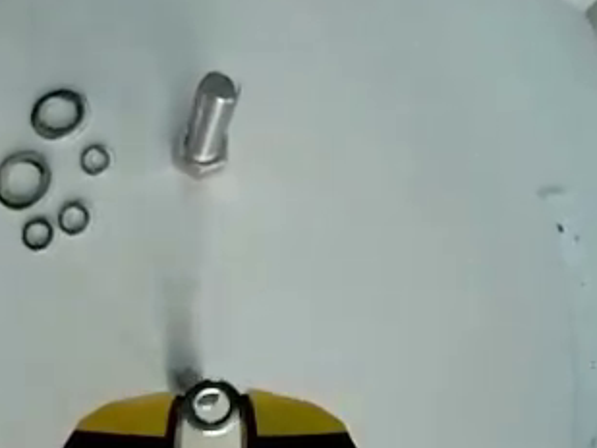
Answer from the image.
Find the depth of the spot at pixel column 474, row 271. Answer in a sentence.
Seen from the camera, the spot at pixel column 474, row 271 lies at a depth of 0.281 meters.

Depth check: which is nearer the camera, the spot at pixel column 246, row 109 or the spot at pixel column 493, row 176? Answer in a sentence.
Of the spot at pixel column 246, row 109 and the spot at pixel column 493, row 176, the shallower in depth is the spot at pixel column 246, row 109.

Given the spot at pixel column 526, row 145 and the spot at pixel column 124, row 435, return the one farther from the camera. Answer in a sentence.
Of the spot at pixel column 526, row 145 and the spot at pixel column 124, row 435, the one farther from the camera is the spot at pixel column 526, row 145.

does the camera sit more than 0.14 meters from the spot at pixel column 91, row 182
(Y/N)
Y.

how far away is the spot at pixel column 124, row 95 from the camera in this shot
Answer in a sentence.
The z-distance from the camera to the spot at pixel column 124, row 95 is 0.225 meters.

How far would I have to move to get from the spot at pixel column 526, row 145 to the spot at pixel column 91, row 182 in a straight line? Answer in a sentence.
The spot at pixel column 91, row 182 lies at a distance from the spot at pixel column 526, row 145 of about 0.388 meters.

